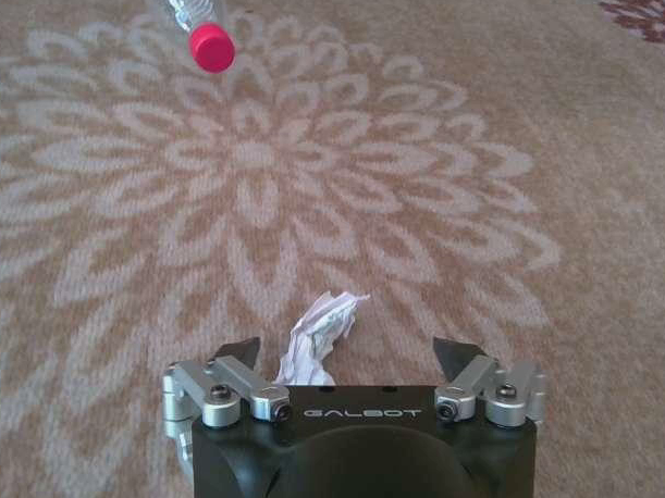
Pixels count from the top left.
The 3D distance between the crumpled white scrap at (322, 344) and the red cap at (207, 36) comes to 235 millimeters.
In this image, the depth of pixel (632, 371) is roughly 250 millimeters.
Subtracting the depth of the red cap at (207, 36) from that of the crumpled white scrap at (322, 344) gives -84 millimeters.
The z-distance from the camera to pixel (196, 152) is 300 millimeters.
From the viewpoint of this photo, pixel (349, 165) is 318 millimeters away.
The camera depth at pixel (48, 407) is 187 millimeters.
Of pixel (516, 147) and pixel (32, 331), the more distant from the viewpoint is pixel (516, 147).
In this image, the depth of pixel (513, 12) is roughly 541 millimeters.
